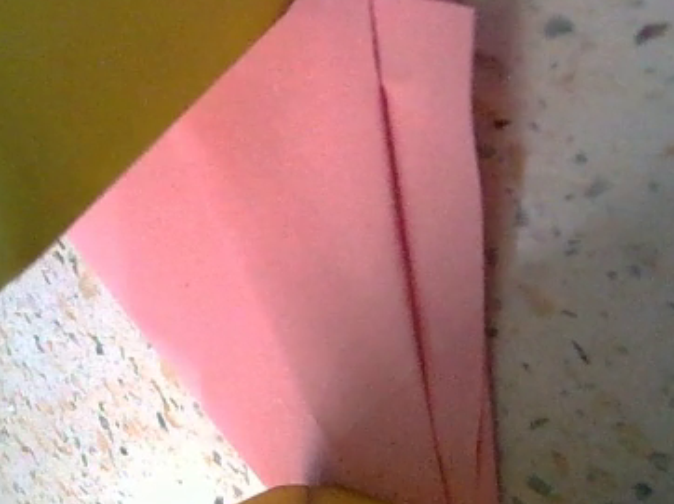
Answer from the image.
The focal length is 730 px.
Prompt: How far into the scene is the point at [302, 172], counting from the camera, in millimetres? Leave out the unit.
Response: 70

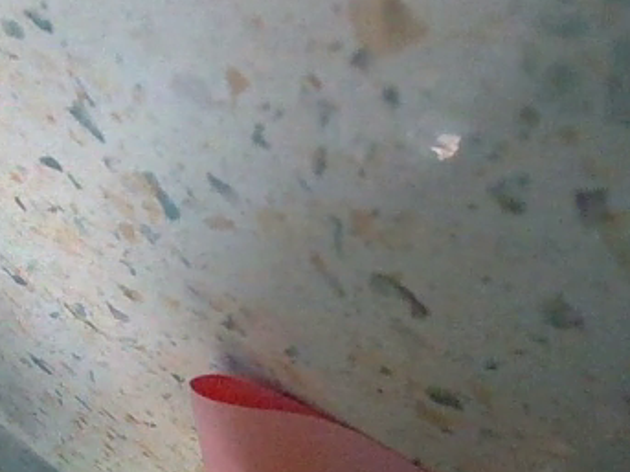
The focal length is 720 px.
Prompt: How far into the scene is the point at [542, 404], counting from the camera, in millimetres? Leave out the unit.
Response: 48

